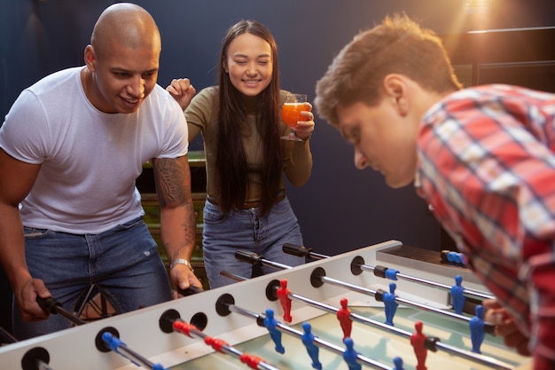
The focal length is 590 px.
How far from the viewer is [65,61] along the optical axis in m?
4.44

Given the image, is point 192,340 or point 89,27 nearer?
point 192,340

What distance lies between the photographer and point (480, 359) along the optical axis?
127 centimetres

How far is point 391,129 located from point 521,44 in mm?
2446

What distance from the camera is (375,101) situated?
1039mm

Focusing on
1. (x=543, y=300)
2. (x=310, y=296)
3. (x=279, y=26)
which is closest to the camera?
(x=543, y=300)

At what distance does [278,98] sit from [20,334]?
147 cm

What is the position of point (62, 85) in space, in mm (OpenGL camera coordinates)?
(-772, 357, -2135)

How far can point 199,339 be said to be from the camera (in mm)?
1560

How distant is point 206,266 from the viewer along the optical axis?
2.77 meters

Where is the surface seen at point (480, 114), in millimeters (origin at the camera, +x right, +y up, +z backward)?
(259, 91, -761)

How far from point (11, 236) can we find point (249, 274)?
1.06m

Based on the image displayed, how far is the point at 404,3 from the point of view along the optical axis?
4.03 m

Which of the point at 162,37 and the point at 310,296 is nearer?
the point at 310,296

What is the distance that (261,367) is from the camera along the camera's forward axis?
1290 mm

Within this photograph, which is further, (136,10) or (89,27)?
(89,27)

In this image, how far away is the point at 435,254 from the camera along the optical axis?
208 cm

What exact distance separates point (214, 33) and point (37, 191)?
102 inches

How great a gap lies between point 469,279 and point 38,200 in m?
1.55

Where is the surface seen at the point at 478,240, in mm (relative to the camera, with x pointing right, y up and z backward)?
(266, -73, -786)

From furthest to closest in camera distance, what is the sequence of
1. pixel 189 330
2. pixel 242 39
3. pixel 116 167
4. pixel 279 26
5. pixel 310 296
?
pixel 279 26, pixel 242 39, pixel 116 167, pixel 310 296, pixel 189 330

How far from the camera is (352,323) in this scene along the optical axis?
1.67 m

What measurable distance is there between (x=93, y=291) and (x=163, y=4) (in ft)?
7.72
